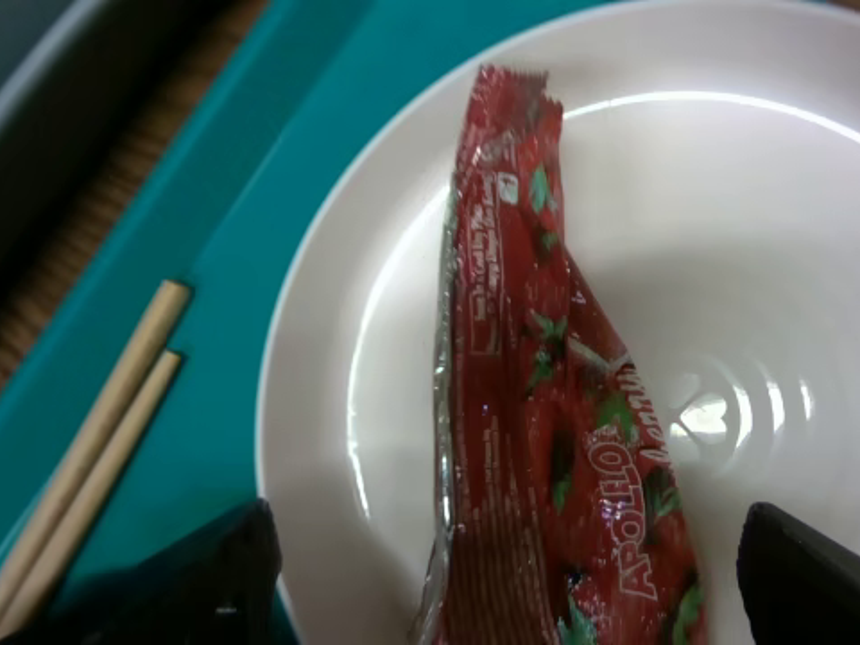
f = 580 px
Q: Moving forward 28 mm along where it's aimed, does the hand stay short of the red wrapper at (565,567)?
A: No.
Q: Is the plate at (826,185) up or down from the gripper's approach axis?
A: up
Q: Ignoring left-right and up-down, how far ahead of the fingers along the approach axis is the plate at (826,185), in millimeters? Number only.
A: 61
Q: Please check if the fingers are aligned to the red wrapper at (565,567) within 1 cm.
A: No.
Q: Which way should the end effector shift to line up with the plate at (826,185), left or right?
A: right
